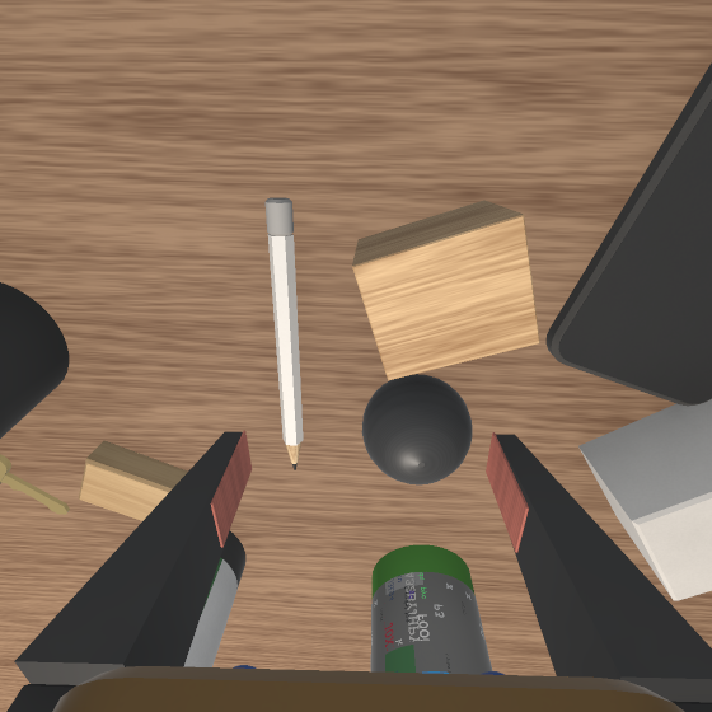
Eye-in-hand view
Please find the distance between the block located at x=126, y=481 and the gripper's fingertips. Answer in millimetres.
~114 mm
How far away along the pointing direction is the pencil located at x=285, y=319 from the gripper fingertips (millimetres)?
~32 mm
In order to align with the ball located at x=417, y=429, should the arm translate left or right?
right
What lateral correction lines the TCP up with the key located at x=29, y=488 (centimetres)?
left by 16.4 cm
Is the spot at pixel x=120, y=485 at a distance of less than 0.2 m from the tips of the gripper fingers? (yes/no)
yes
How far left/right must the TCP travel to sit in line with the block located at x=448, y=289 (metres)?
right by 0.020 m
